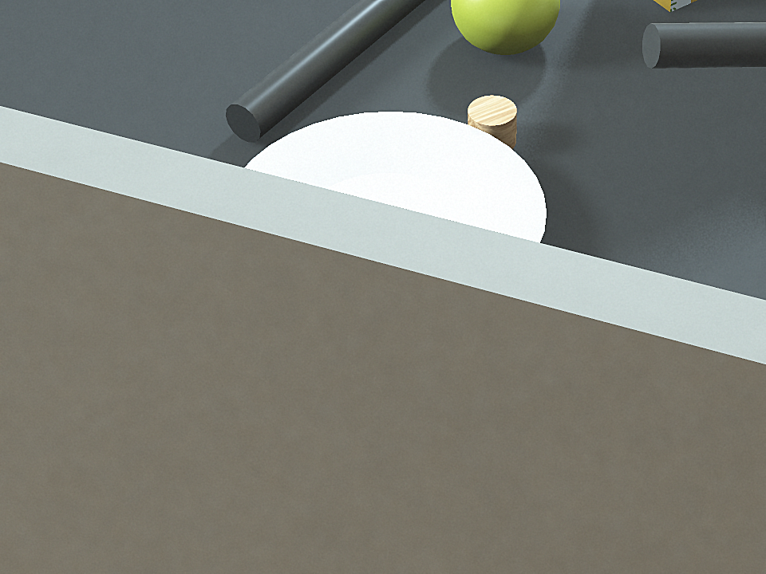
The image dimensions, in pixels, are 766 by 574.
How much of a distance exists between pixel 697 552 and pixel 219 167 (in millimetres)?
152

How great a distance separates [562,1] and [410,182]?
19.5 centimetres

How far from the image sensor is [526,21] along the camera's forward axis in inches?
43.62

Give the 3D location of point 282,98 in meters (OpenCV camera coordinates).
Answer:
(-0.056, -0.105, 1.088)

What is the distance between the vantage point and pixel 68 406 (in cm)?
54.9

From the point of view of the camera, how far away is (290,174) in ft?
3.453

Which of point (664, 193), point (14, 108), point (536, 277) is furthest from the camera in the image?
point (14, 108)

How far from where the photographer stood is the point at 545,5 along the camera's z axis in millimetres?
1111

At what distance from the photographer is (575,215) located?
1037 mm

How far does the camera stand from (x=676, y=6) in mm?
1169

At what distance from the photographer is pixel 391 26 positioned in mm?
1153

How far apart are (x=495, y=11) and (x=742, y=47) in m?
0.192

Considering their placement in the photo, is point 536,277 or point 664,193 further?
point 664,193

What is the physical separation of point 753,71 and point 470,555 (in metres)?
0.665

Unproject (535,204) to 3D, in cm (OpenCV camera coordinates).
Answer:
(7.9, -4.3, 101.9)

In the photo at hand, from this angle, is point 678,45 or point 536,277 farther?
point 678,45

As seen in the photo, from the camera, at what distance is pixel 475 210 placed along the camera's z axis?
40.77 inches
